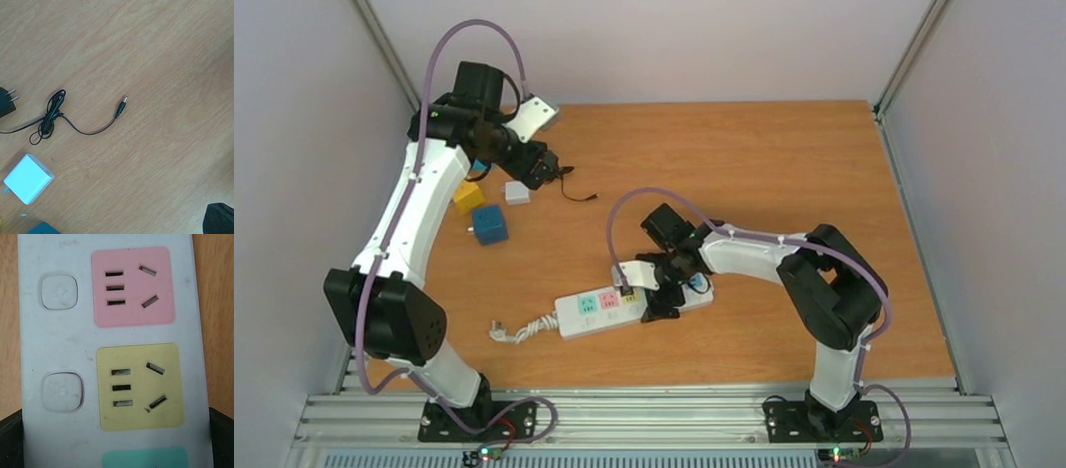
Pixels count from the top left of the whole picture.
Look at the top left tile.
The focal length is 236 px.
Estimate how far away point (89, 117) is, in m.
0.35
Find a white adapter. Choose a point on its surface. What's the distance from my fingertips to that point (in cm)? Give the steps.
Where the fingertips would meet: pixel (95, 214), depth ≈ 9.5 cm
White adapter: pixel (29, 179), depth ≈ 32.1 cm
Ahead = object depth - fingertip depth = 32.1 - 9.5 = 22.6 cm
Right of the fingertips ≈ -8.9 cm
Down from the fingertips ≈ 3.2 cm
Distance = sqrt(ahead^2 + right^2 + down^2) = sqrt(22.6^2 + (-8.9)^2 + 3.2^2) = 24.5 cm
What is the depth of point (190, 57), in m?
0.34
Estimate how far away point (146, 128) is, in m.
0.34
